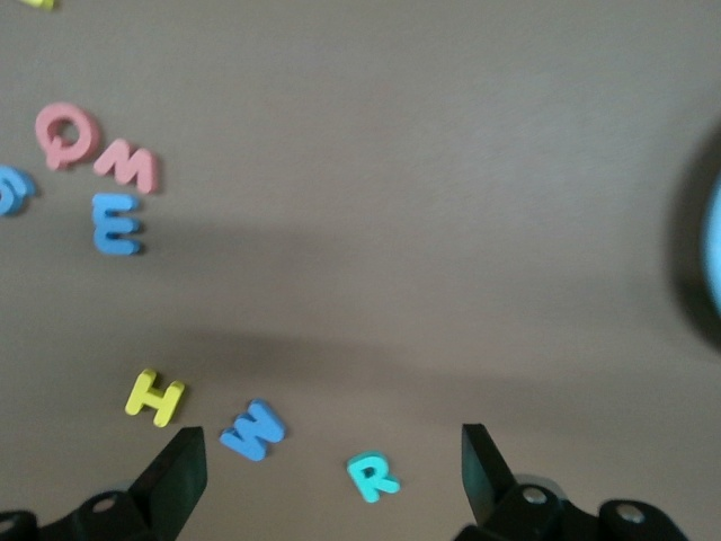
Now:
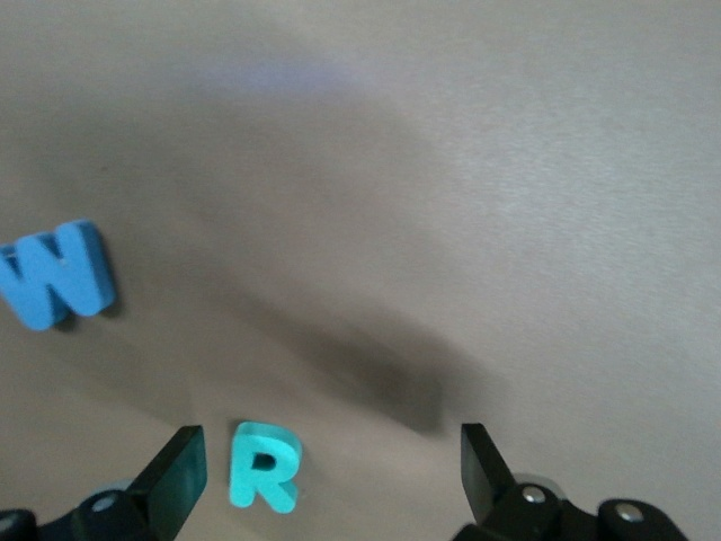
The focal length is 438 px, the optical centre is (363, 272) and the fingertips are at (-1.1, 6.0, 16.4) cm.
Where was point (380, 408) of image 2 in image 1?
[433, 419]
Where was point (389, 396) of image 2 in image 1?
[437, 407]
